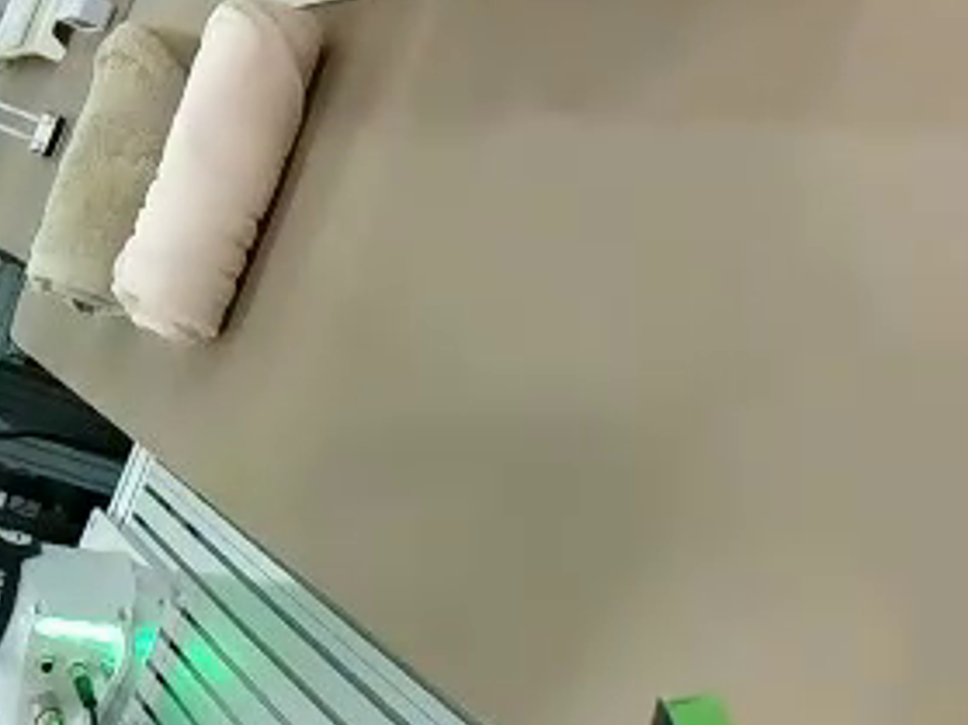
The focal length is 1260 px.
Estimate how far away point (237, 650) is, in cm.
93.8
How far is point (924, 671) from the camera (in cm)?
31.7
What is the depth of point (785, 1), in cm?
43.6
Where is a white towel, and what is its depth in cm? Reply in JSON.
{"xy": [237, 126], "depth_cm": 73.6}
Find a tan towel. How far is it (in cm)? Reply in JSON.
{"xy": [119, 130], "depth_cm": 87.7}
